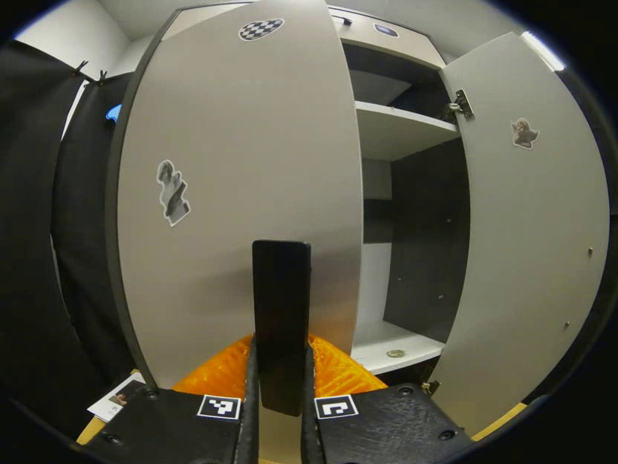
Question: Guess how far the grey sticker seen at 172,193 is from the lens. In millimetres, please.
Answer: 199 millimetres, roughly.

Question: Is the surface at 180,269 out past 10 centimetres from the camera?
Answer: yep

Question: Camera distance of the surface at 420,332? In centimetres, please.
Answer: It's 41.6 centimetres away.

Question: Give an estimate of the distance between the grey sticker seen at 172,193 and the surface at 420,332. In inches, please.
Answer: Estimated: 20.1 inches.

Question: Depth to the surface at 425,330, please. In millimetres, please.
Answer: It's 400 millimetres away.

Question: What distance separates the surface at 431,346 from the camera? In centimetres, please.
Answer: 34.6 centimetres, roughly.

